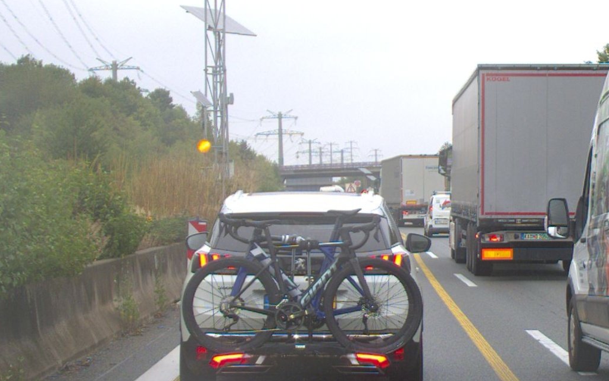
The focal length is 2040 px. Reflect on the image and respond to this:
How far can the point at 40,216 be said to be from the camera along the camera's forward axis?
15.8 meters

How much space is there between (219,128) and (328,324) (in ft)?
124

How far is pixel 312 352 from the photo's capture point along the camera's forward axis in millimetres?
13651

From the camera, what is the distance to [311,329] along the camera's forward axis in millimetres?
13774

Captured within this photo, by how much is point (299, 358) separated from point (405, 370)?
72 cm

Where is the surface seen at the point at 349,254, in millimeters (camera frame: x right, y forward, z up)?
(313, 14092, -439)

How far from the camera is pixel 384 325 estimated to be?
46.8ft

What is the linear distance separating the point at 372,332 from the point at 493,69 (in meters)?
23.0

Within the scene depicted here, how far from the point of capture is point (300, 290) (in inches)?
547

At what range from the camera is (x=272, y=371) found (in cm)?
1387

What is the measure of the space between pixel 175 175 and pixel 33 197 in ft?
67.5

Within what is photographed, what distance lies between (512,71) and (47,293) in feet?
68.5

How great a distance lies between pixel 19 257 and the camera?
1539 cm

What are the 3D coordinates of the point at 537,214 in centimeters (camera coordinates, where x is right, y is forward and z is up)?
(425, 3708, -43)

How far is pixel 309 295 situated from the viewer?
554 inches

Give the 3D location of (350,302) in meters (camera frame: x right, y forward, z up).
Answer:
(0.32, 14.34, -0.78)

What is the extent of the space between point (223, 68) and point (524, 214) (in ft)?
67.3

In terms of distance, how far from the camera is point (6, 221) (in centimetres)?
1469
